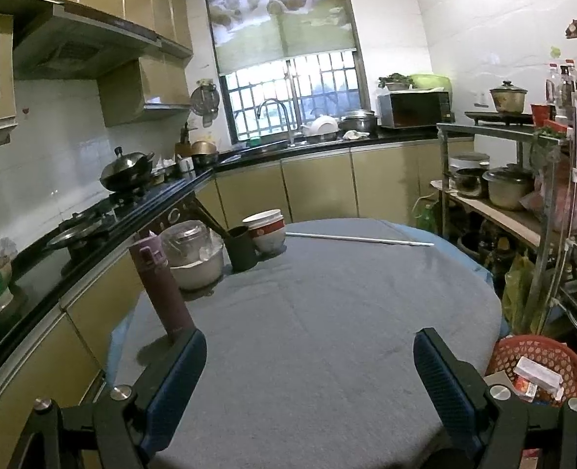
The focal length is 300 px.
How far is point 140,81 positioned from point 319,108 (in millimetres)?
1472

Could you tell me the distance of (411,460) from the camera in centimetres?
26.3

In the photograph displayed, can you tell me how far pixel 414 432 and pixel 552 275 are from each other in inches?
25.81

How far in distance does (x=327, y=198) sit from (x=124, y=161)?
1192 mm

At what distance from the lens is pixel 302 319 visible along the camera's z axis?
564mm

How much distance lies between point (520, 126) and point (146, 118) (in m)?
2.20

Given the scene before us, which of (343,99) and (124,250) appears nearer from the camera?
(124,250)

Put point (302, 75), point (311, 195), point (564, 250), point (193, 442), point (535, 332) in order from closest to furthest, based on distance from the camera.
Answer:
1. point (193, 442)
2. point (564, 250)
3. point (535, 332)
4. point (311, 195)
5. point (302, 75)

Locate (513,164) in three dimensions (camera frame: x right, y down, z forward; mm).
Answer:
(811, -270, 855)

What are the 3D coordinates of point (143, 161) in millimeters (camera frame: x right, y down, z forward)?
(-720, -365, 1341)

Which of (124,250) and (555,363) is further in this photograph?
(124,250)

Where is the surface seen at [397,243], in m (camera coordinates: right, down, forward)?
(0.291, 0.023, 0.768)

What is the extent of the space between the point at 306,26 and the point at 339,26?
0.26m

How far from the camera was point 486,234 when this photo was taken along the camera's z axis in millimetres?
1121

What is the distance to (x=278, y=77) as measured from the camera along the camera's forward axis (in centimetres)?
226.7

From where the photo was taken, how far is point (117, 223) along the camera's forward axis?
92.6 centimetres

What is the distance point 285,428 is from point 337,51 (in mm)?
2464

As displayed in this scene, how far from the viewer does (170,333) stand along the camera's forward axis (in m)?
0.56

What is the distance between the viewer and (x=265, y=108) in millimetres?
2373

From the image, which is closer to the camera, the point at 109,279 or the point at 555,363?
the point at 555,363

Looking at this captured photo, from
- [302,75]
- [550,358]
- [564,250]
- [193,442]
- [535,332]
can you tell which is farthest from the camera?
[302,75]

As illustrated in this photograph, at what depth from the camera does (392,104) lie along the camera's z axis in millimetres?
1750

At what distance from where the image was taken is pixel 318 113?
2400mm
